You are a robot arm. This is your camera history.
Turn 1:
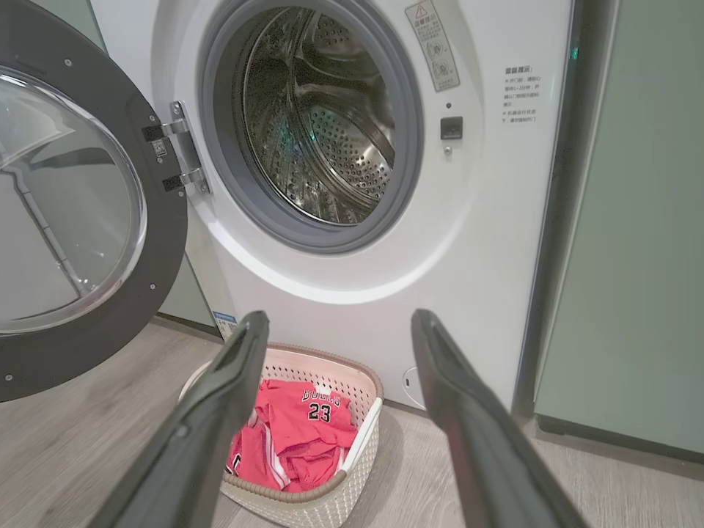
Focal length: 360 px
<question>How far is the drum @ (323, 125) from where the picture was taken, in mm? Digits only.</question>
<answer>763</answer>
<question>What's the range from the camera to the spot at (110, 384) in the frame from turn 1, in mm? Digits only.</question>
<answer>830</answer>
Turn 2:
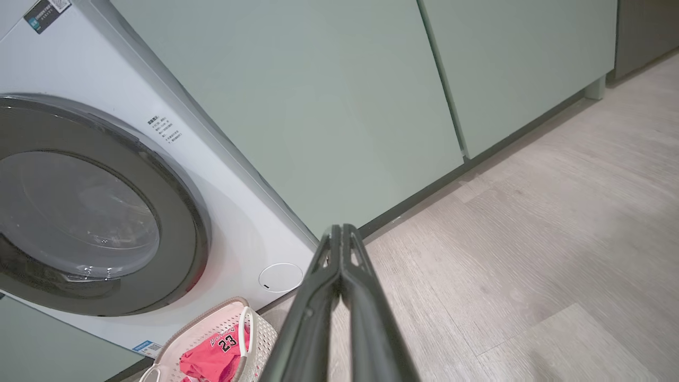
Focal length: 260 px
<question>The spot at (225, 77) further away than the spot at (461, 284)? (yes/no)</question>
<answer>no</answer>
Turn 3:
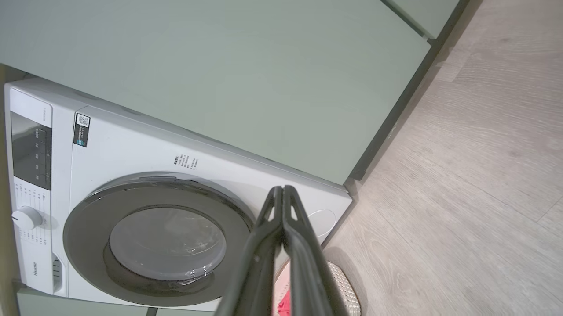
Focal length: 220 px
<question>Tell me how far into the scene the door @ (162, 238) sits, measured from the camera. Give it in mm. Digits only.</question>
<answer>620</answer>
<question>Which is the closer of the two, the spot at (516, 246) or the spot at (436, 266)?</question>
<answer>spot at (516, 246)</answer>
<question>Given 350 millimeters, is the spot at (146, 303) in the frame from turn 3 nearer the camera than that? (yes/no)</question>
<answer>no</answer>
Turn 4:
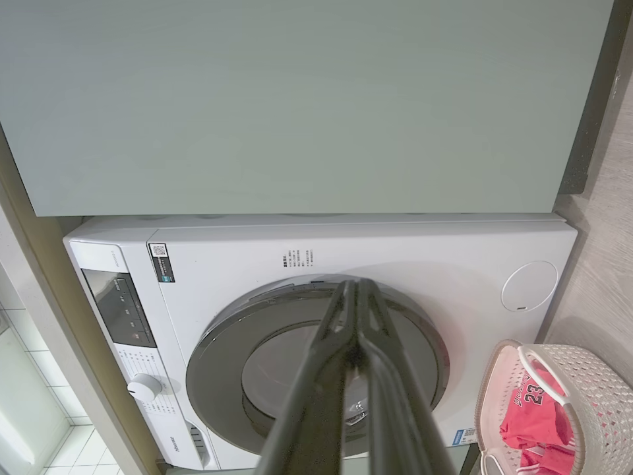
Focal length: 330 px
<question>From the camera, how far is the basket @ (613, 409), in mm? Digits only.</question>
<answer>382</answer>
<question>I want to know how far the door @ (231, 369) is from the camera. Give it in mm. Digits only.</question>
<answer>582</answer>
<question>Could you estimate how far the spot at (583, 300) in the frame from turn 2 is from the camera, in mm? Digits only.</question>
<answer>410</answer>
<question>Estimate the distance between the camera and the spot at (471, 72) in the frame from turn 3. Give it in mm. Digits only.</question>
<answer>491</answer>
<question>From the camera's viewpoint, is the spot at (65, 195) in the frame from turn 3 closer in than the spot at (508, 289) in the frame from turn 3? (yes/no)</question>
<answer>no</answer>
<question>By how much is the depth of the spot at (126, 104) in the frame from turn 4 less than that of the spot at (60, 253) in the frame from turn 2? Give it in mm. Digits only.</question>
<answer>104</answer>
